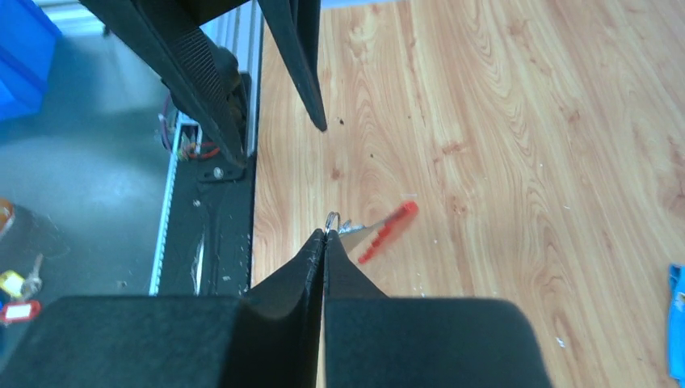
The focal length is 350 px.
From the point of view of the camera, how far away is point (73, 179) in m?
0.528

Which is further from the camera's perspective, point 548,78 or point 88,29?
point 88,29

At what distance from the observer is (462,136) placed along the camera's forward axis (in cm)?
49.9

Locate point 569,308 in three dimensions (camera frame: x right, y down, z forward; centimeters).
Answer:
(26.2, 13.3, 39.4)

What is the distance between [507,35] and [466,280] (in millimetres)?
413

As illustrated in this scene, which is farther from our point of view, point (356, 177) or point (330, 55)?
point (330, 55)

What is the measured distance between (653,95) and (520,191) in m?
0.258

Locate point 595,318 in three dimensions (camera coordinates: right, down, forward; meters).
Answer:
(0.288, 0.142, 0.387)

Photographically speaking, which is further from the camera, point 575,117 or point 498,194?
point 575,117

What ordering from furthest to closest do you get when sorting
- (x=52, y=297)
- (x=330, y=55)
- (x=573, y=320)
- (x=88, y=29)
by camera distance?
1. (x=88, y=29)
2. (x=330, y=55)
3. (x=52, y=297)
4. (x=573, y=320)

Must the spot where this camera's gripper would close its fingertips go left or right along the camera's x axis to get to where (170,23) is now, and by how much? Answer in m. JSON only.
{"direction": "left", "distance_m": 0.057}

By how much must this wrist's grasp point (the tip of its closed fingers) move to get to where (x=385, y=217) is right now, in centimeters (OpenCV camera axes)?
(6.7, 1.5, 31.0)

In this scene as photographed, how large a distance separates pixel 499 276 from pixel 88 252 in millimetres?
541

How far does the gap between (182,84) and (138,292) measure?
0.414m

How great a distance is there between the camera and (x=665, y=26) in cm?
54.9

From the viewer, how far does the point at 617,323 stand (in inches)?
15.08

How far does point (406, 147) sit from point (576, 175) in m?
0.227

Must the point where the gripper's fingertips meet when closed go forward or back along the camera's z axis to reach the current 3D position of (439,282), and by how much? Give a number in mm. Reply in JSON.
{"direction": "forward", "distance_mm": 270}

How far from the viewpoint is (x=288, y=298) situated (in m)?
0.076

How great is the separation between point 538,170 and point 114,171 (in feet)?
2.017

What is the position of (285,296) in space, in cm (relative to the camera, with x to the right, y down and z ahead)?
(-1.2, 2.3, 7.8)

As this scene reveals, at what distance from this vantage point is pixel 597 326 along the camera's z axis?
0.384 metres

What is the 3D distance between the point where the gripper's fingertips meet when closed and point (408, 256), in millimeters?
307

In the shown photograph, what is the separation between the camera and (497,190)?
0.460 m

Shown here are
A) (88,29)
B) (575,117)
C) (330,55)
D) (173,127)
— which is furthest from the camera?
(88,29)

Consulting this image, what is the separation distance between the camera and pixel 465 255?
429 millimetres

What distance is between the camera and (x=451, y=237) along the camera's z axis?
440 mm
